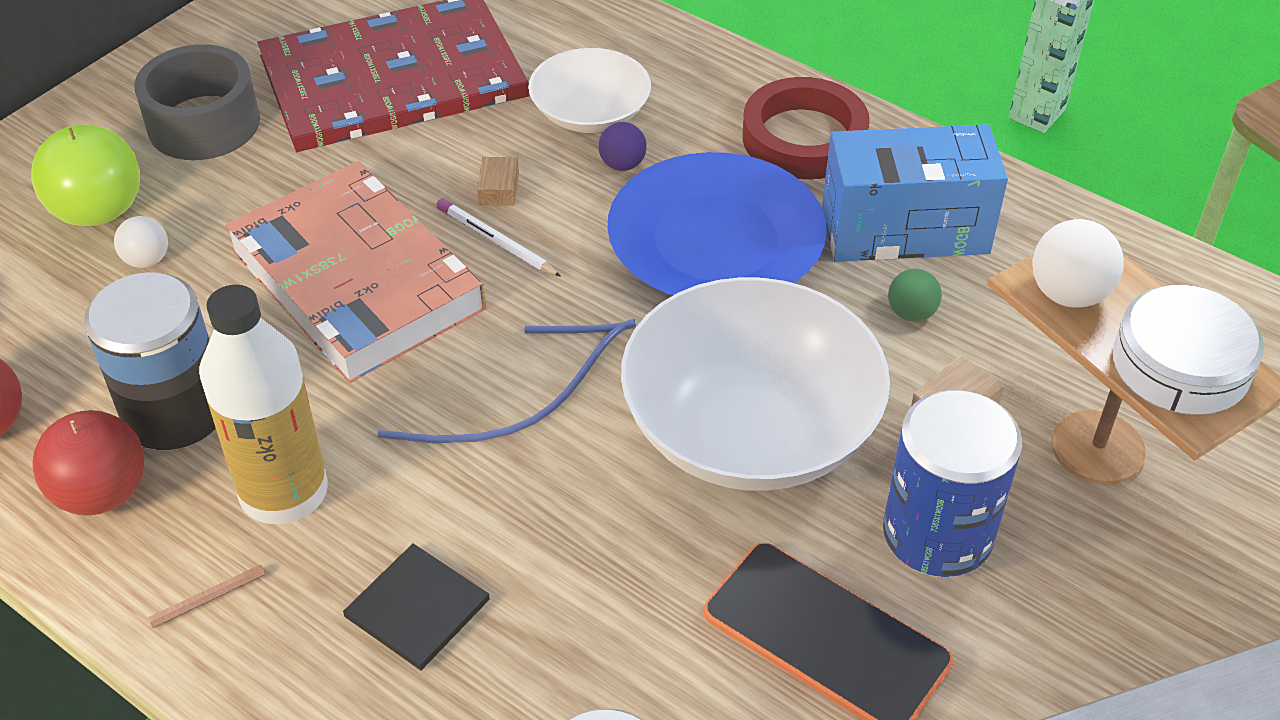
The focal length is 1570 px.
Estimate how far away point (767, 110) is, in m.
1.33
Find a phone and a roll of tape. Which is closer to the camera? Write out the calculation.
Phone: at (828, 636), depth ≈ 99.0 cm
Roll of tape: at (191, 82), depth ≈ 134.9 cm
Comparison: 99.0 < 134.9
Closer: phone
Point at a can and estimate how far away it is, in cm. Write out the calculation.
Pixel: (153, 357)
Edge pixels: (129, 276), (185, 447)
Size in the image = √((185 − 129)² + (447 − 276)²) = 180 px
True size ≈ 12.5 cm
Depth = focal length × true size ÷ size in the image = 1570 × 12.5 ÷ 180 = 109.0 cm
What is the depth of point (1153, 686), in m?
0.96
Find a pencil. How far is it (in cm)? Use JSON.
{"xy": [495, 237], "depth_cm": 123.3}
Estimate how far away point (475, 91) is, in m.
1.34
